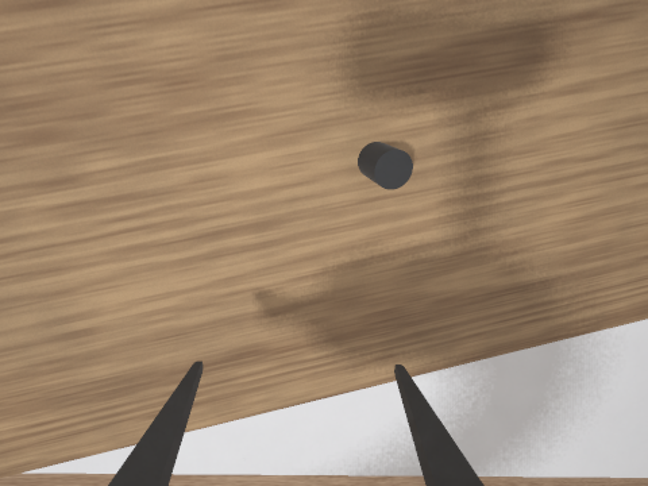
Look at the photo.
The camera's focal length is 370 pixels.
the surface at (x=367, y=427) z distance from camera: 9 inches.
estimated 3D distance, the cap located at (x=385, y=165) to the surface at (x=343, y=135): 1 inch.
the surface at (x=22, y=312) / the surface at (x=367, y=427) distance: 8 inches.
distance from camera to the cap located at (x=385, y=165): 6 inches.
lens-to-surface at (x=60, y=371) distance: 7 inches.
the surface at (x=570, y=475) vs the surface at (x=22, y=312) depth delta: 7 inches.
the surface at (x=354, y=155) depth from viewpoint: 6 inches.
